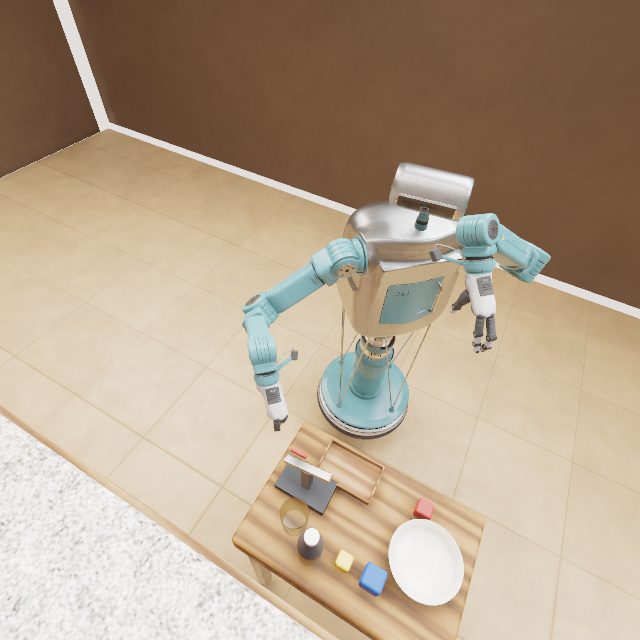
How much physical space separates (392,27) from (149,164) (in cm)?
248.0

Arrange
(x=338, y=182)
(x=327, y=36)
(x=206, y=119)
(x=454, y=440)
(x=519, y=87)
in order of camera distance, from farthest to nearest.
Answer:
1. (x=206, y=119)
2. (x=338, y=182)
3. (x=327, y=36)
4. (x=519, y=87)
5. (x=454, y=440)

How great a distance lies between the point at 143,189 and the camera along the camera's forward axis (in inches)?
137.84

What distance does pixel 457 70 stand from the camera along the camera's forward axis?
7.969ft

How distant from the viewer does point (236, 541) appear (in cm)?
105.7

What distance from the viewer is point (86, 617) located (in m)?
0.68

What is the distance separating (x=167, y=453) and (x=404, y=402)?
121.4 centimetres

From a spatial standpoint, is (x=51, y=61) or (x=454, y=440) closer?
(x=454, y=440)

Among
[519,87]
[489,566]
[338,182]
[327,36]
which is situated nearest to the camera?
[489,566]

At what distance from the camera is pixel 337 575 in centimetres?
101.8

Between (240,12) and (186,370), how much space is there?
8.366ft

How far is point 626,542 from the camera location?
1844mm

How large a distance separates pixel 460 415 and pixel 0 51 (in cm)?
435.0

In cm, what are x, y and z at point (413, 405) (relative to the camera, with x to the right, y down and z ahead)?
(53.0, 48.4, 225.0)

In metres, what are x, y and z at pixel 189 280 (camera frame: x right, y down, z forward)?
(-0.920, -0.279, 2.801)

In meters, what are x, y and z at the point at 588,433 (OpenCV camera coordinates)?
(1.483, 0.627, 2.195)

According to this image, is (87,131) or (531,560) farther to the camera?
(87,131)

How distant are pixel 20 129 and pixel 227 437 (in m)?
3.44

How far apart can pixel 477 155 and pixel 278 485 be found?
252.5 centimetres

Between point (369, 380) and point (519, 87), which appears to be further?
point (519, 87)

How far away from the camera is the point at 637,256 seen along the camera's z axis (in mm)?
2628

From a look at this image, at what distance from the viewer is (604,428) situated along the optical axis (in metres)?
2.22

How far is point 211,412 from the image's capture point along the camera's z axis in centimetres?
215.7
